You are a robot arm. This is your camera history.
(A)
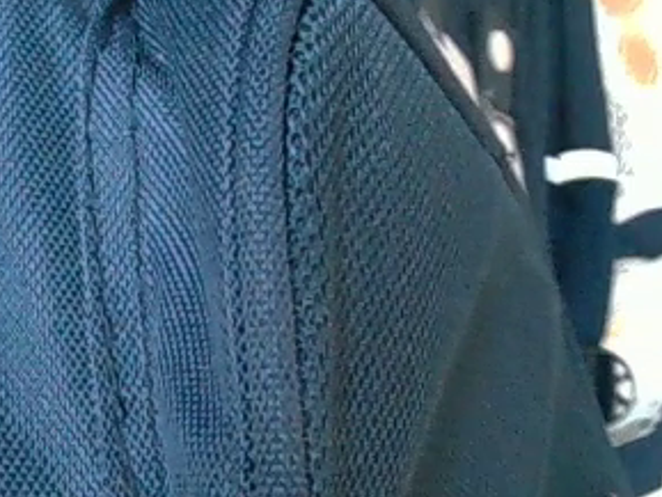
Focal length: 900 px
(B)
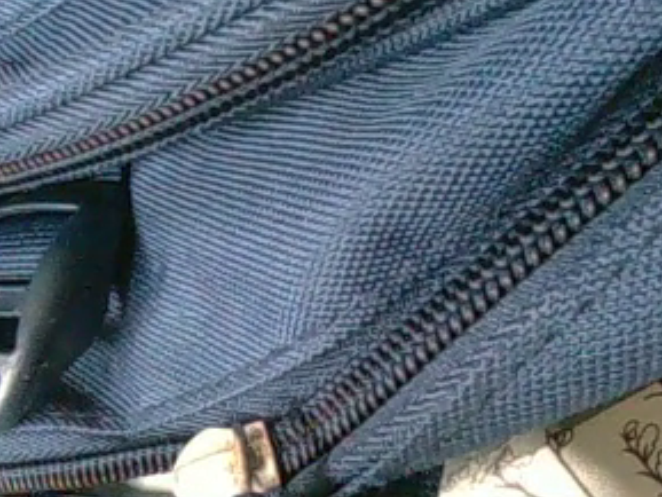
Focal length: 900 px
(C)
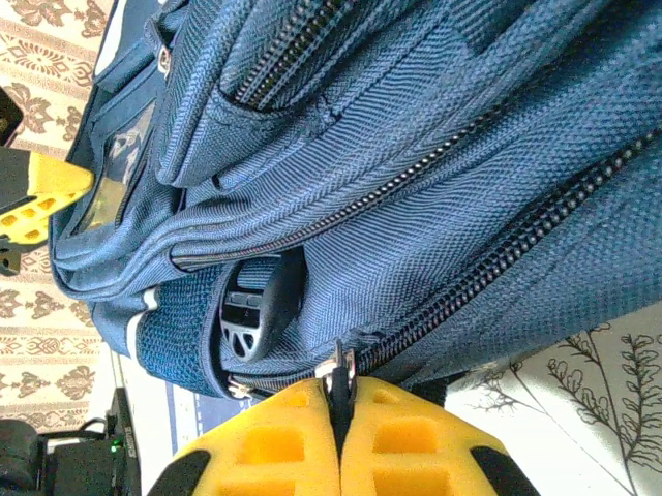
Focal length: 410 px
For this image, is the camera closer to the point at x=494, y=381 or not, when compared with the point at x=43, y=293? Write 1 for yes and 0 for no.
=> 1
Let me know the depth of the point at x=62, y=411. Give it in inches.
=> approximately 27.4 in
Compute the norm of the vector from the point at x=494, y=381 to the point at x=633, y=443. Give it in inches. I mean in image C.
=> approximately 1.3 in
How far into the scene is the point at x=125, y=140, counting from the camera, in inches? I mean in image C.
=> approximately 10.7 in
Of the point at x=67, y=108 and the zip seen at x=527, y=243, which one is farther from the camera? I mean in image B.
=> the point at x=67, y=108
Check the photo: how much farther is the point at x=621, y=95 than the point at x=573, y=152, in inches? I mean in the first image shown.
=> approximately 3.6 in
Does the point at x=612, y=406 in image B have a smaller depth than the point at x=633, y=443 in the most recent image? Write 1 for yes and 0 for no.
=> 0
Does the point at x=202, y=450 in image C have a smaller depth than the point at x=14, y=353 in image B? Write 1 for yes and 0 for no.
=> 1
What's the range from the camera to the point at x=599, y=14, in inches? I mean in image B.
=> approximately 3.3 in
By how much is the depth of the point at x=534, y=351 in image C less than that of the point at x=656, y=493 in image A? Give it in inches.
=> 12.9 in
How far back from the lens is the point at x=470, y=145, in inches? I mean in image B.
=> approximately 3.5 in
